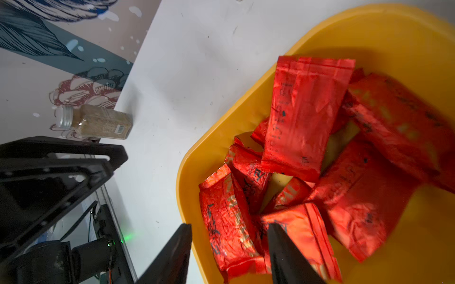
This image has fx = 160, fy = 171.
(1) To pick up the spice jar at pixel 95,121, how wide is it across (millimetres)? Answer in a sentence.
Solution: The spice jar at pixel 95,121 measures 59 millimetres across.
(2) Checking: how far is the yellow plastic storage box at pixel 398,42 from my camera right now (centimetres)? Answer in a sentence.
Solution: The yellow plastic storage box at pixel 398,42 is at a depth of 11.0 centimetres.
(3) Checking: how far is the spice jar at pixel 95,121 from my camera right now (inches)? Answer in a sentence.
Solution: From the viewpoint of this photo, the spice jar at pixel 95,121 is 12.6 inches away.
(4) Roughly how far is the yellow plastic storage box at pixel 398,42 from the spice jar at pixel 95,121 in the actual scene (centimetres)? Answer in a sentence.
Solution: The Euclidean distance from the yellow plastic storage box at pixel 398,42 to the spice jar at pixel 95,121 measures 43.8 centimetres.
